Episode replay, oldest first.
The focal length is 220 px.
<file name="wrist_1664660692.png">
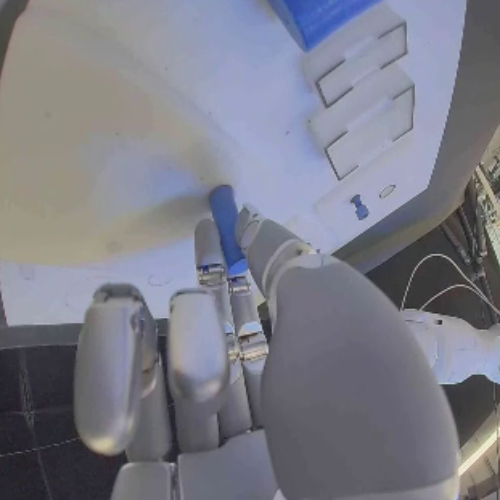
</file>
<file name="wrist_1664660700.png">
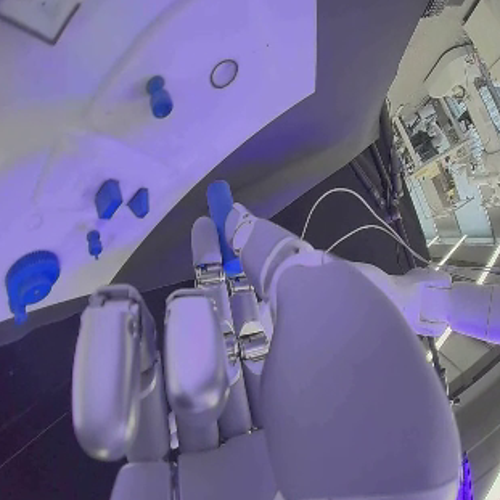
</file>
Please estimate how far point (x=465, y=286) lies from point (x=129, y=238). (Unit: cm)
56.9 centimetres
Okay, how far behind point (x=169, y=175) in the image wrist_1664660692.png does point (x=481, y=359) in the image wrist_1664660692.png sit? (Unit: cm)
11.9 centimetres
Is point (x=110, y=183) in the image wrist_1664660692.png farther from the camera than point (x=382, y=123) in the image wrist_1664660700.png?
no
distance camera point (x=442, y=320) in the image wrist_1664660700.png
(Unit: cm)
29.1 centimetres
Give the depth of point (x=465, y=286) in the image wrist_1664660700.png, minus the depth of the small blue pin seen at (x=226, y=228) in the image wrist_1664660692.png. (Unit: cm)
14.5 centimetres
